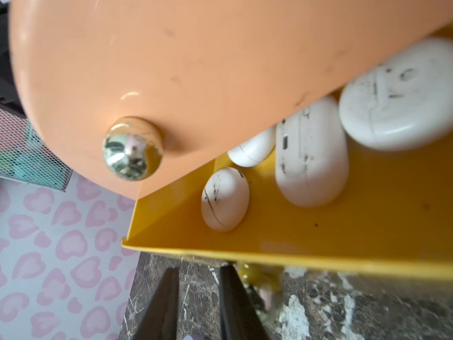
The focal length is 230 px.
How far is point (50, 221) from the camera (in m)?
0.579
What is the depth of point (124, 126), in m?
0.075
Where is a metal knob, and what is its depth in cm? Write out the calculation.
Position in the image: (133, 147)
Edge pixels: (102, 149), (163, 149)
Size in the image = 163 − 102 = 61 px
Real size ≈ 1.9 cm
Distance = focal length × real size / size in the image = 230 × 1.9 / 61 = 7.2 cm
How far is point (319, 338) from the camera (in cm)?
20.4
